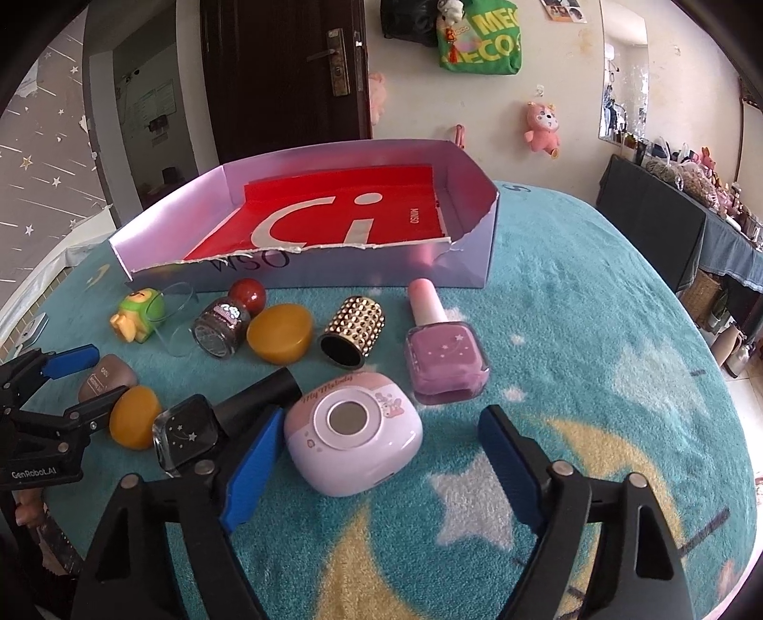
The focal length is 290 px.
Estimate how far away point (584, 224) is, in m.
0.27
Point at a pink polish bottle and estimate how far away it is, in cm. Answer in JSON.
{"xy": [443, 353], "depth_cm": 12.4}
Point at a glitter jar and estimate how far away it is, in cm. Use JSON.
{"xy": [223, 328], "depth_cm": 14.1}
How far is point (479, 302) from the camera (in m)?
0.17
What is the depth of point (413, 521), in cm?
9.0
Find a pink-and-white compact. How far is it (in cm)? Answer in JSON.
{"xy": [353, 431], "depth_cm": 9.5}
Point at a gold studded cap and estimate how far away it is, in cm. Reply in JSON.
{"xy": [355, 331], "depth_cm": 13.3}
